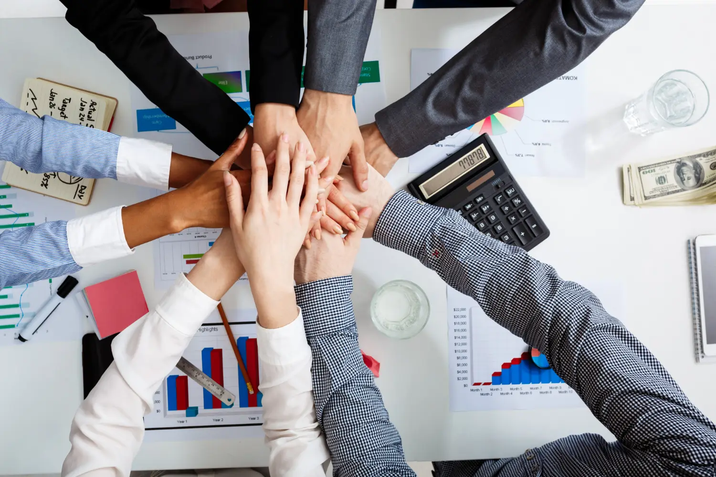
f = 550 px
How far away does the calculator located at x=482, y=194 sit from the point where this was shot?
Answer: about 793 millimetres
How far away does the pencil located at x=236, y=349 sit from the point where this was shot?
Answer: about 807 millimetres
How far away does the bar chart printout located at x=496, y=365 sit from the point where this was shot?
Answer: about 807 millimetres
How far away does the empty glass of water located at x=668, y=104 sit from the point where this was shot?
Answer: about 797 millimetres
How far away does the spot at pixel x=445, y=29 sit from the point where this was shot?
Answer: about 804 millimetres
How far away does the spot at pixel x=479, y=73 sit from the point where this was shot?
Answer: about 719 millimetres
